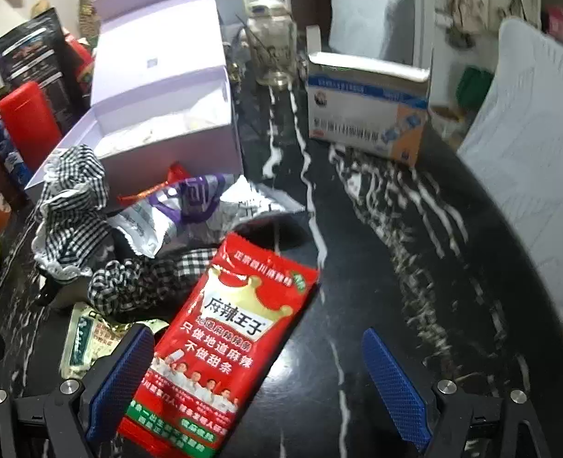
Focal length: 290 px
The 3D distance between pixel (240,426) and pixel (160,310) comes to 8.7cm.
In this photo, of pixel (100,350) and pixel (206,432), the more distant one is pixel (100,350).
The z-distance from the camera to pixel (347,215) is 21.2cm.
Seen from the camera, of pixel (160,310) and pixel (240,426) the further one is pixel (160,310).
Looking at pixel (306,333) and pixel (160,156), what sits nearer the lens is pixel (306,333).
